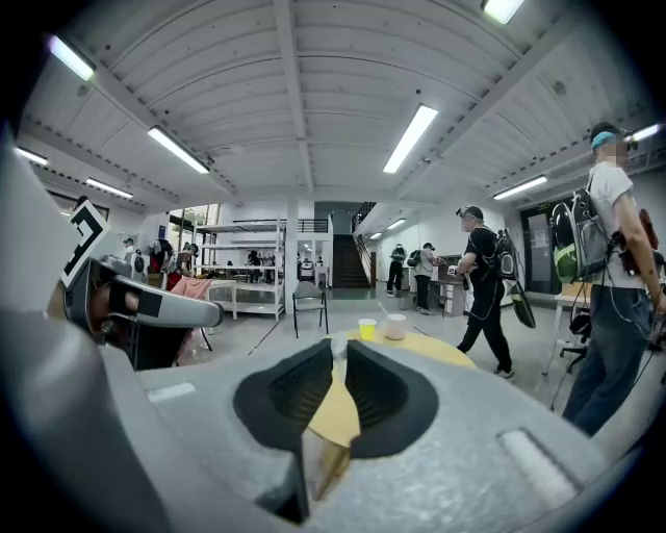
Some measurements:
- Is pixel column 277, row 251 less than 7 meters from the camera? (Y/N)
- Y.
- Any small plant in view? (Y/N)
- N.
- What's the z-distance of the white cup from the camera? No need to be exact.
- 0.6 meters.
